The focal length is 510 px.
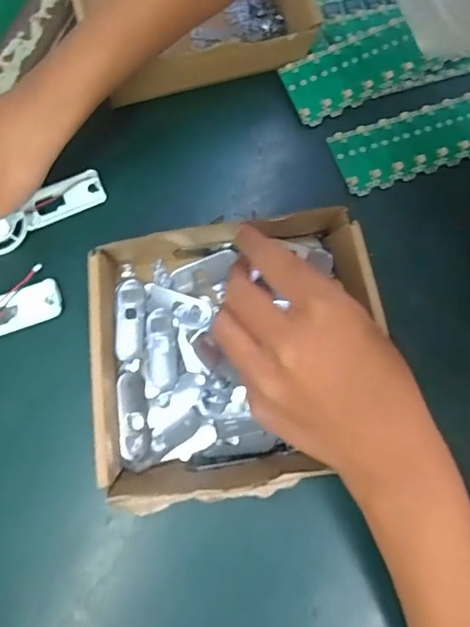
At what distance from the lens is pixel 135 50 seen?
267 mm

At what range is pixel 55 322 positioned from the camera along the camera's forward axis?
0.348 meters

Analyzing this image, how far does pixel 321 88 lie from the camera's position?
1.190 ft

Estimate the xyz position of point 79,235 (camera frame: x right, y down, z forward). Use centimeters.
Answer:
(-11.0, -6.5, 35.4)

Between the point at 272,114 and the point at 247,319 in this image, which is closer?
the point at 247,319

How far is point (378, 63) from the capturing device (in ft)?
1.201

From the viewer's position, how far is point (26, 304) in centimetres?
34.4

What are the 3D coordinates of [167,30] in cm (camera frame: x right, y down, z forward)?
(-4.1, -17.6, 27.2)

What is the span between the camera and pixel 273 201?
0.367 meters

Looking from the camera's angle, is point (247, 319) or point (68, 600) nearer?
point (247, 319)

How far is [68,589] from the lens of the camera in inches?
13.58

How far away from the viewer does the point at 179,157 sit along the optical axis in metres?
0.362

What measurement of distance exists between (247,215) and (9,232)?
165mm

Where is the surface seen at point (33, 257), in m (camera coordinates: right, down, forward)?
(-0.138, -0.048, 0.348)

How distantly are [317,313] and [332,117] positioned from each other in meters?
0.195

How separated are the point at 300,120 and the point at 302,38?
6.2 cm

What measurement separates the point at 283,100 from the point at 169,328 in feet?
0.619

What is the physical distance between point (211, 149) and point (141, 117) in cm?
5.9

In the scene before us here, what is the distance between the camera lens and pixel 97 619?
1.131 feet

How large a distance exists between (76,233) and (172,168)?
0.083 m
